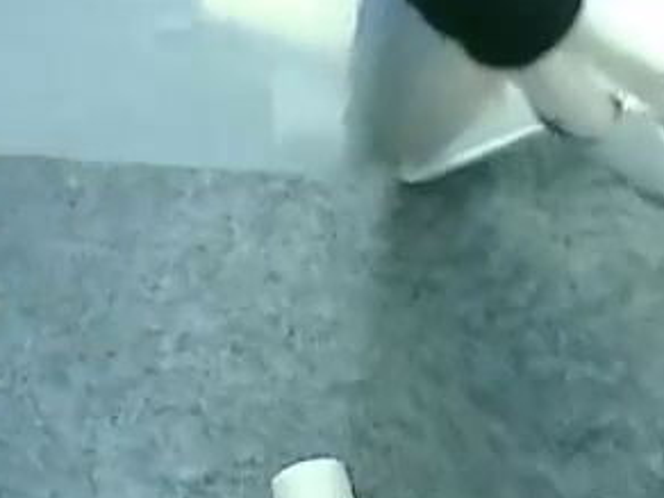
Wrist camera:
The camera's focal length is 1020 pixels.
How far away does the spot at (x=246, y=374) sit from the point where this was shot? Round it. 30 centimetres
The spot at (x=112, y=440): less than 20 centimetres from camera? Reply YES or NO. NO
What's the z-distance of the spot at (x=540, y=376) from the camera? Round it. 26 centimetres
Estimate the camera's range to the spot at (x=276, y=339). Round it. 30 centimetres
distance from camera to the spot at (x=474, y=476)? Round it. 25 centimetres
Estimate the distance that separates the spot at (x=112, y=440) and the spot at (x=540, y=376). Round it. 14 centimetres
